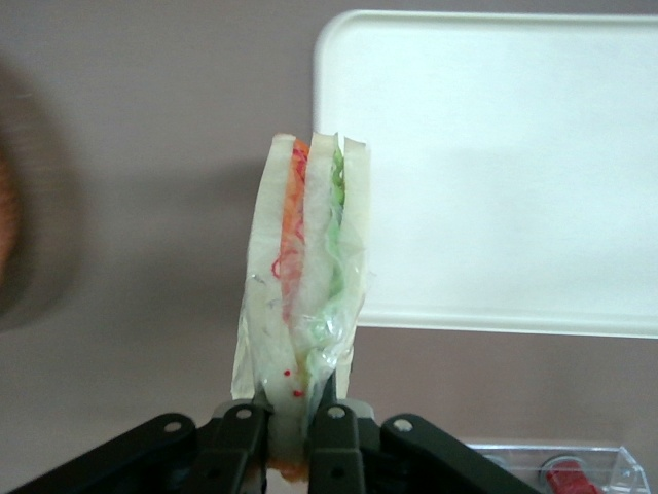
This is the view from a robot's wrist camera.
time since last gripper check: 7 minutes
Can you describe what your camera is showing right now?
My black gripper is holding a wrapped sandwich over a grey surface, with a white tray beside it, part of a clear container at the lower right and a blurry round brown object at the left edge.
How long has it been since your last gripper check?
It has been 7 minutes since my last gripper check.
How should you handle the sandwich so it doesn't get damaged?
Grip it gently and keep it steady so the soft bread isn't crushed and the filling stays in.
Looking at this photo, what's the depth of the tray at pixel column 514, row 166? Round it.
13 inches
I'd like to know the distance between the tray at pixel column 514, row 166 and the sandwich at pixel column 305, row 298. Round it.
11 inches
